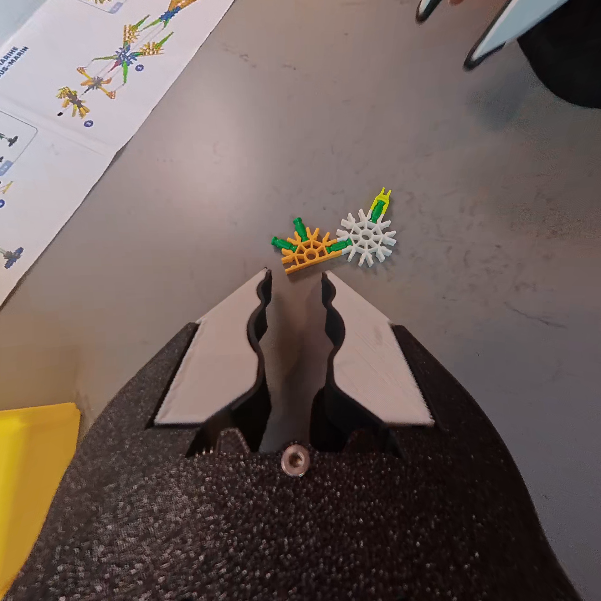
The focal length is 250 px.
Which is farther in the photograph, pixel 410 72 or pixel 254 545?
pixel 410 72

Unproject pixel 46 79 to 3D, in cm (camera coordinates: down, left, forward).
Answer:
(-17.6, 20.2, 20.1)

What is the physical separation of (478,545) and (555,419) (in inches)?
6.10

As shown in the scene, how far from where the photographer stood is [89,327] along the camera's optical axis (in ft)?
0.52

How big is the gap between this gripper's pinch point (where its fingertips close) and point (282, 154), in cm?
9.8

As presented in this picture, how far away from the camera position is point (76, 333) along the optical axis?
0.521ft

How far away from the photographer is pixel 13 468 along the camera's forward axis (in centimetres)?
9.7

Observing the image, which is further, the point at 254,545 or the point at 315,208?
the point at 315,208

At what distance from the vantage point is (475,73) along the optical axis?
194 millimetres

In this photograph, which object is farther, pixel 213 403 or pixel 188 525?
pixel 213 403

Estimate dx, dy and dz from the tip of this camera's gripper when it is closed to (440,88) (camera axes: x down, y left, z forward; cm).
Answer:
(-14.7, -10.7, 3.9)

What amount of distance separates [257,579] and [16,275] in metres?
0.23

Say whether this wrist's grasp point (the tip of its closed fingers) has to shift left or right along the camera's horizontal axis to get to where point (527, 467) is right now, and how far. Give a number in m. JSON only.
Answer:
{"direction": "right", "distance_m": 0.124}

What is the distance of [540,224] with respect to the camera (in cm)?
16.7

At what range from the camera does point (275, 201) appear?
176 mm

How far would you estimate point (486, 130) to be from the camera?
0.601 ft

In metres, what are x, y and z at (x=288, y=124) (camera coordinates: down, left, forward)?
(-0.132, 0.009, 0.189)

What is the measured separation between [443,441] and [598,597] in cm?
17.3

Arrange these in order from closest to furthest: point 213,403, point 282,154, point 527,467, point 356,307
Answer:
point 213,403 → point 356,307 → point 527,467 → point 282,154

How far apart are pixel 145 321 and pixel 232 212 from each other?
9.1 centimetres

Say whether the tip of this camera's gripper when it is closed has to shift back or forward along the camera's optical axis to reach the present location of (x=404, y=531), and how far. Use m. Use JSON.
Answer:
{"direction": "back", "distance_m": 0.110}

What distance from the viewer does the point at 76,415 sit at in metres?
0.14

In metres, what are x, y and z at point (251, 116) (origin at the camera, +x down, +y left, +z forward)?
(-0.139, 0.037, 0.191)

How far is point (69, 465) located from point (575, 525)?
0.848ft

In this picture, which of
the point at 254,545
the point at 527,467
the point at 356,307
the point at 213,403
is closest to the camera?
the point at 254,545

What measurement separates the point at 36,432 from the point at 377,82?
0.968 ft

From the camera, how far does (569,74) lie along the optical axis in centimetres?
17.7
